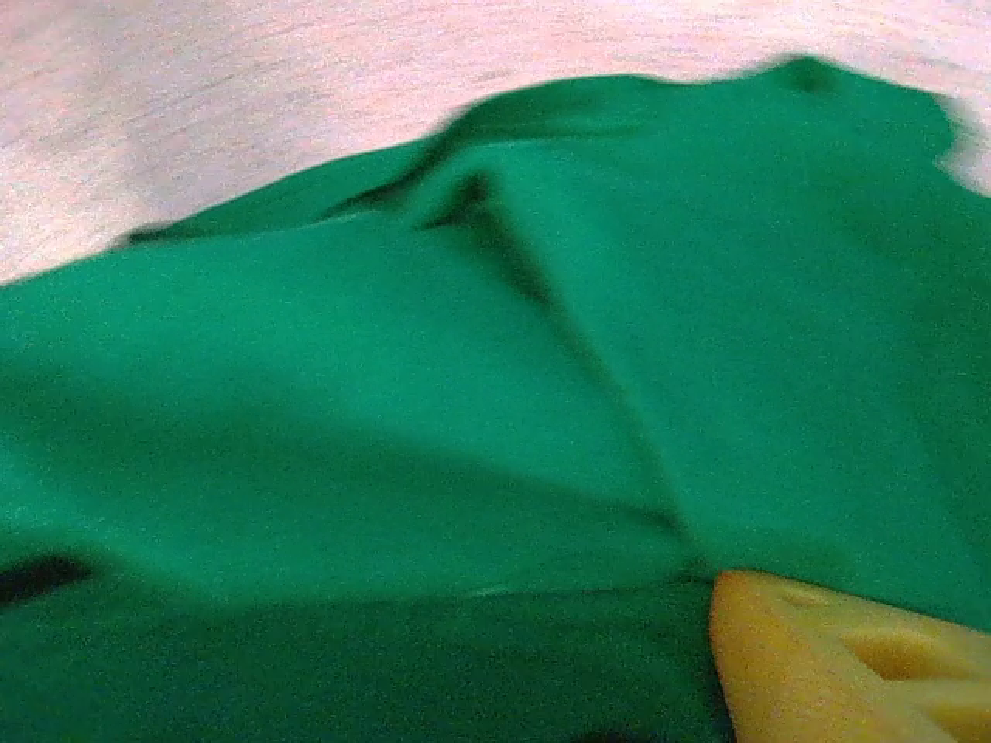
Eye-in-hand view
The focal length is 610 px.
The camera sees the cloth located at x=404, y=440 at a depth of 0.11 meters.
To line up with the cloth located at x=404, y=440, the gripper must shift left.
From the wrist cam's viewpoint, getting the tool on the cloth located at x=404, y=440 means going up.
